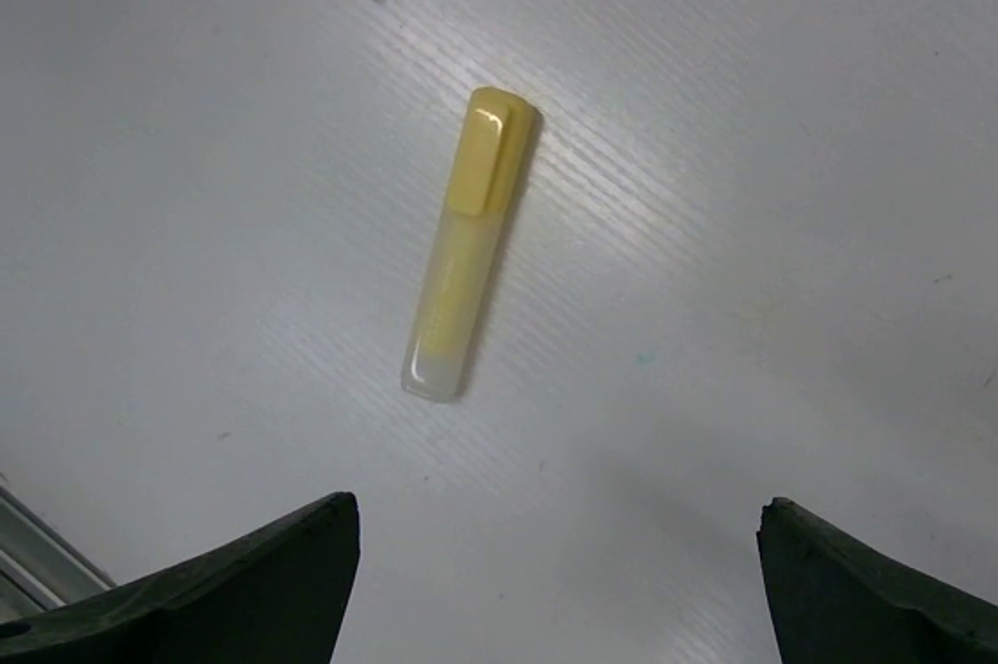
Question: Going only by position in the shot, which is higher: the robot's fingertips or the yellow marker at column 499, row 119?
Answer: the yellow marker at column 499, row 119

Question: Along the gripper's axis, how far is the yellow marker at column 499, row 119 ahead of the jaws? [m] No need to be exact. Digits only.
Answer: 0.16

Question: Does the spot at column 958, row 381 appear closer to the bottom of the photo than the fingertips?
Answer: no

